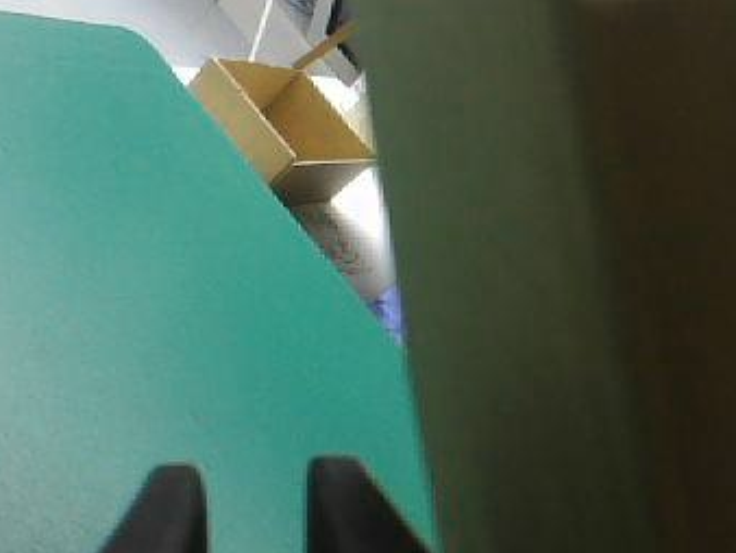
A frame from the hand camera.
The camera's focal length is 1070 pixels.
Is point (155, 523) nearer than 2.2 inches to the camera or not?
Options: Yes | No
No
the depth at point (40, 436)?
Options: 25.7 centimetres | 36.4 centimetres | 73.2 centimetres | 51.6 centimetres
51.6 centimetres
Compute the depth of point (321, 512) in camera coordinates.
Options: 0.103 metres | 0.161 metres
0.103 metres
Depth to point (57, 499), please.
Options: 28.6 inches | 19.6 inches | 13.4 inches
19.6 inches
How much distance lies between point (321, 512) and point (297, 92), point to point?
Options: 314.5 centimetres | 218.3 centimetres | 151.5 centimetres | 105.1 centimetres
105.1 centimetres
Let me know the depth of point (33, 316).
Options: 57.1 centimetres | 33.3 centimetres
57.1 centimetres
